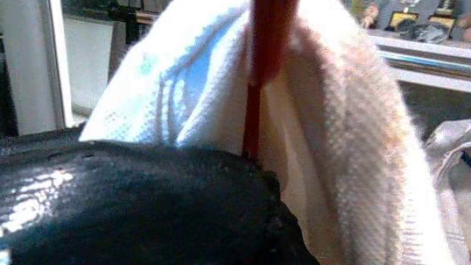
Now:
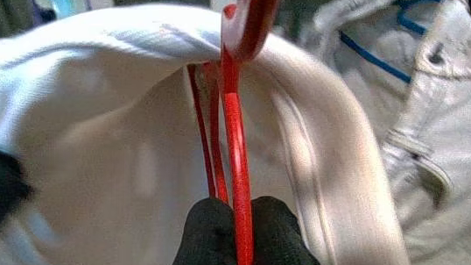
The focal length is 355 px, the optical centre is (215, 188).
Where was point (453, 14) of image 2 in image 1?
out of view
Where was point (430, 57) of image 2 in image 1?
out of view
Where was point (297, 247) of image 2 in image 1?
on the gripper
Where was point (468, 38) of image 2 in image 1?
out of view
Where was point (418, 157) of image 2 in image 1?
out of view
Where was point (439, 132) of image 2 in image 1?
out of view
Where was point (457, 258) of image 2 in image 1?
out of view
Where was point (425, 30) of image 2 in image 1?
out of view
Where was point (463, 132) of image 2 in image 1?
out of view
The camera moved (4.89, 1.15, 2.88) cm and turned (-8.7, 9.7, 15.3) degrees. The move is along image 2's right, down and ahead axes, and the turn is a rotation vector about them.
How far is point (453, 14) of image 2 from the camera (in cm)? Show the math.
In image 1: out of view, so can't triangulate
Depth ≈ 37.7 cm
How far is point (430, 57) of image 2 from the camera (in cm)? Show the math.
In image 1: out of view, so can't triangulate
Depth ≈ 38.3 cm
